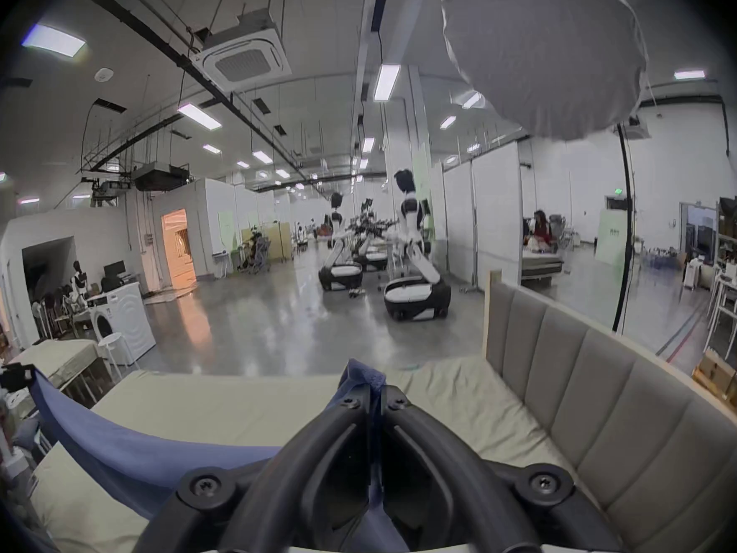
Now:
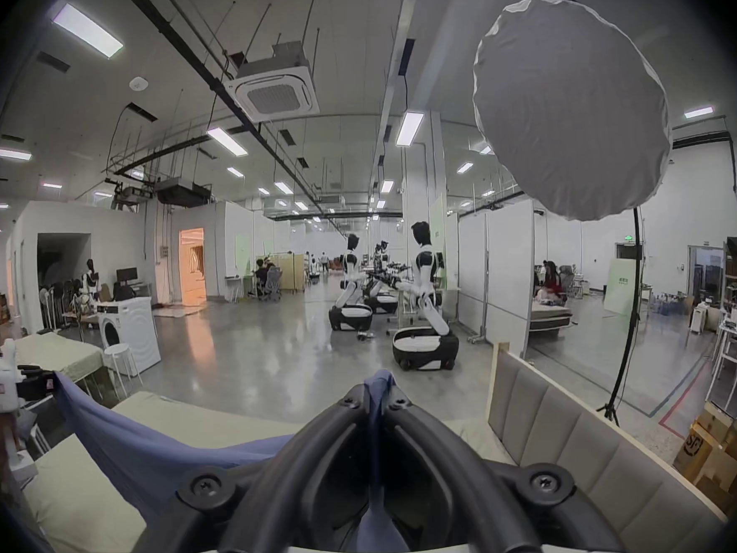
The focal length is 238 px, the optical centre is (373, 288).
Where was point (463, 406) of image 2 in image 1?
[460, 351]
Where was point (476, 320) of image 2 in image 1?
[467, 269]
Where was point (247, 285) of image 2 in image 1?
[236, 259]
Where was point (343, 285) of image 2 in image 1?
[330, 244]
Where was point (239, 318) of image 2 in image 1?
[231, 292]
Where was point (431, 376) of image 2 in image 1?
[425, 325]
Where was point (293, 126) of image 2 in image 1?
[266, 93]
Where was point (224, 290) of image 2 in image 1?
[213, 268]
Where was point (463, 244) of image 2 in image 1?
[449, 196]
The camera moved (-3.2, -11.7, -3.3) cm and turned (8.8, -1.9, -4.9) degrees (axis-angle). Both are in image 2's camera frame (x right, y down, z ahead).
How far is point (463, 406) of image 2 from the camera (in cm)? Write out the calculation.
Match in image 1: (460, 351)
Lens distortion: too large to triangulate
Estimated depth ≈ 169.6 cm
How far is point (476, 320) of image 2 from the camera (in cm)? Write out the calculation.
Match in image 1: (467, 269)
Lens distortion: small
Corrected for the turn = (467, 269) rotated by (-8.8, 1.9, 4.9) degrees = (476, 314)
Shift in y = 314 - 320 = -6 px, too small to triangulate
Estimated depth ≈ 333.3 cm
